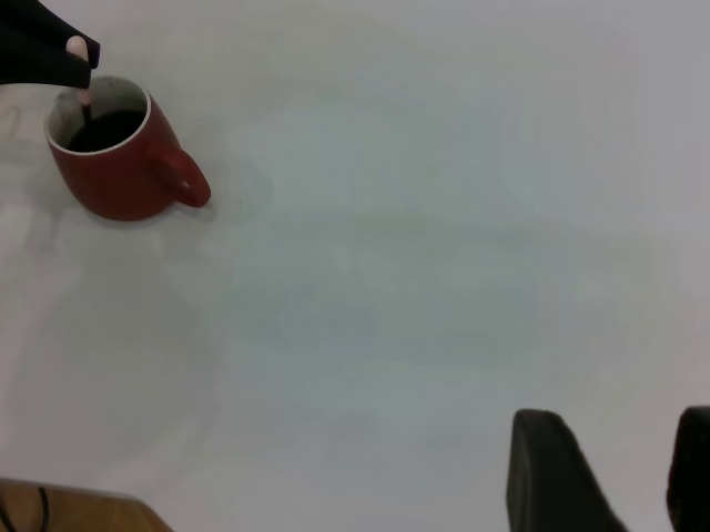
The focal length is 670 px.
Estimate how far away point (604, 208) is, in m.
0.58
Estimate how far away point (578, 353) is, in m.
0.51
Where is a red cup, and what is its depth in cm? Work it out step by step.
Location: (117, 166)
Opposite edges: (70, 189), (169, 125)
Apparent span = sqrt((169 - 70)**2 + (189 - 125)**2) = 118 px
Physical span ~ 10.0 cm
Distance = focal length * physical span / apparent span = 670 * 10.0 / 118 = 56.8 cm
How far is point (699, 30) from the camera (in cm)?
68.8
